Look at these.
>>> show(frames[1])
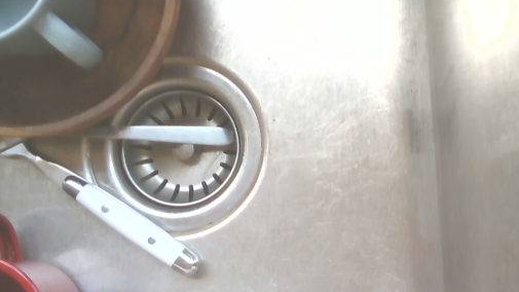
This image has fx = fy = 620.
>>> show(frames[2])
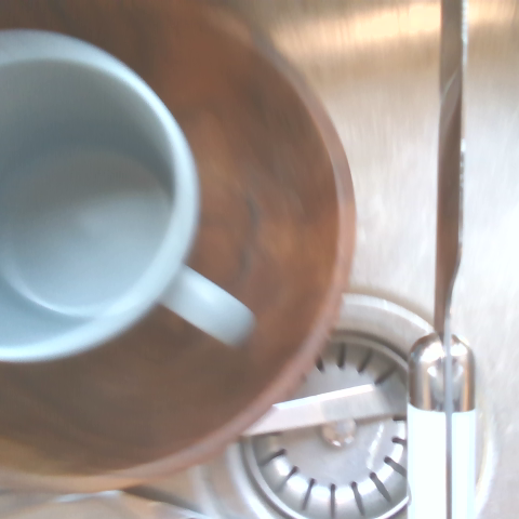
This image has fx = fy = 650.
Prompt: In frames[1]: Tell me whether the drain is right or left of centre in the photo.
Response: Left

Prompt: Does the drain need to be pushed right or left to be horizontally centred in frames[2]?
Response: Left

